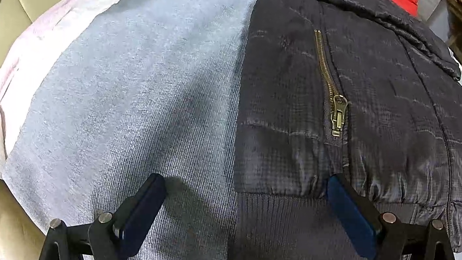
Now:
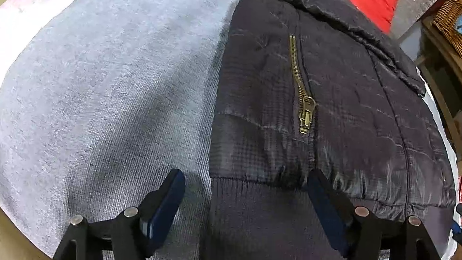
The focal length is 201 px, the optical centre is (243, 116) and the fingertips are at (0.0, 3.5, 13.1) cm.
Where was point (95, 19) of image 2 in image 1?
[113, 38]
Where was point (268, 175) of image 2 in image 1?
[297, 186]
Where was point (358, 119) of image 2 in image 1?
[393, 113]
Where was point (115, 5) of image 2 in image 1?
[132, 22]
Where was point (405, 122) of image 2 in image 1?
[444, 110]
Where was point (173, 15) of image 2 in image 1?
[190, 25]
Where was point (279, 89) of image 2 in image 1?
[307, 90]
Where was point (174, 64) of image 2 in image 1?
[192, 75]
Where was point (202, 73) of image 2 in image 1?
[224, 80]
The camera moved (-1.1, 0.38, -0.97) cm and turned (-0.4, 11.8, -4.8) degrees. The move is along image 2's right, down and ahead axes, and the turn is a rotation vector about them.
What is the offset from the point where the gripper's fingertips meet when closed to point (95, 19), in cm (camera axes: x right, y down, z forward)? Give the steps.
Same point in image 1: (113, 38)
Lens distortion: too large to triangulate
Depth: about 14.9 cm
Right of the camera: about -15.6 cm
Down from the camera: about -10.3 cm
Offset = (right, down, depth) - fingertips = (-15.6, -10.3, 14.9) - (0.0, 3.5, 13.1) = (-15.6, -13.8, 1.8) cm
Between the fingers? no
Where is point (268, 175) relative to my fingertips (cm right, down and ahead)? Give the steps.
Same point in image 1: (297, 186)
Lens distortion: small
With the camera's turn undone = (297, 186) rotated by (0.4, -11.8, 4.8) degrees = (249, 185)
Disparity in x = 249 - 268 = -19 px
Pixels from centre = 249 - 243 = 6 px
Depth = (focal length * move right - pixels from centre * move ahead) / disparity = (201 * (-1.1) - 6 * (-0.97)) / (-19) = (-221.1 - (-5.82)) / (-19) = -215.28 / (-19) = 11.3 cm
Right of the camera = (x - centre x) * depth / focal length = (268 - 243) * 11.3 / 201 = 1.4 cm
Down from the camera = (y - centre y) * depth / focal length = (175 - 116) * 11.3 / 201 = 3.3 cm
Offset = (right, down, depth) - fingertips = (1.4, 3.3, 11.3) - (0.0, 3.5, 13.1) = (1.4, -0.2, -1.8) cm
Between the fingers? yes
